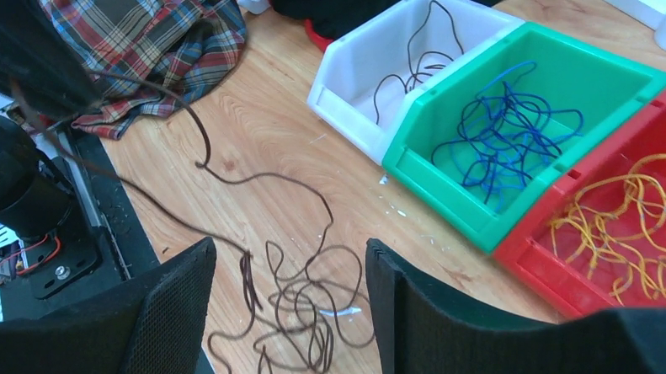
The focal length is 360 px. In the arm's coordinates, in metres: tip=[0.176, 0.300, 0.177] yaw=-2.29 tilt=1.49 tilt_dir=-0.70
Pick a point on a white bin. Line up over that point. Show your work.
White bin: pixel (367, 55)
Where the gripper would land: (338, 347)
Offset right in the image ≈ 0.053 m
Offset up in the image ≈ 0.286 m
Image right, in the arm's axes = (cos(yaw), sin(yaw)) = (cos(-2.29), sin(-2.29)) = (-0.659, -0.752)
Image up, in the arm's axes = (-sin(yaw), cos(yaw)) = (0.752, -0.659)
Move = offset right × image right + offset up × image up = 0.053 × (-0.659, -0.752) + 0.286 × (0.752, -0.659) = (0.180, -0.228) m
Goal = tip + move = (0.176, 0.300) + (0.180, -0.228) = (0.356, 0.072) m
Distance to move = √(0.180² + (-0.228)²) = 0.290 m
Already lined up (within 0.02 m)? 0.290 ≥ 0.02, so no
